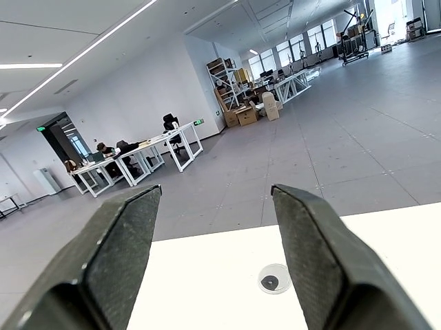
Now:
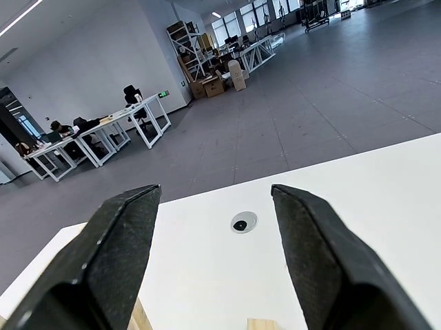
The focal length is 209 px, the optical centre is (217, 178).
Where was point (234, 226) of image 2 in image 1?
[262, 282]
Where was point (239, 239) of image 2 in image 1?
[267, 299]
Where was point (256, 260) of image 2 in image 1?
out of view
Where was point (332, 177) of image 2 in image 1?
[392, 231]
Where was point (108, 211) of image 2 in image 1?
on the gripper
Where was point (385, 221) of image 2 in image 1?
out of view
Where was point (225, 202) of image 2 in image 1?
[253, 247]
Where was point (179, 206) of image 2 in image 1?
[201, 244]
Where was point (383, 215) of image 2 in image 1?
out of view
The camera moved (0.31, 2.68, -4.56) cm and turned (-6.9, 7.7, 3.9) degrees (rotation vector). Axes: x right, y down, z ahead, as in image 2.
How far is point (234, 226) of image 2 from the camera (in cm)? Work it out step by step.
Same point in image 1: (262, 282)
Lens distortion: small
Corrected for the turn = (262, 282) rotated by (6.9, -7.7, -3.9) degrees = (237, 248)
Disparity in y = 248 - 226 = 22 px
Pixels from centre = 248 - 178 = 70 px
Depth = (focal length · move down - pixels from centre · move ahead) / disparity = (209 · 2.68 - 70 · (-4.56)) / 22 = (560.12 - (-319.2)) / 22 = 879.32 / 22 = 40.0 cm
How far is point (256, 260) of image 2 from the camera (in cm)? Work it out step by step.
Same point in image 1: out of view, so can't triangulate
Estimated depth ≈ 33.5 cm
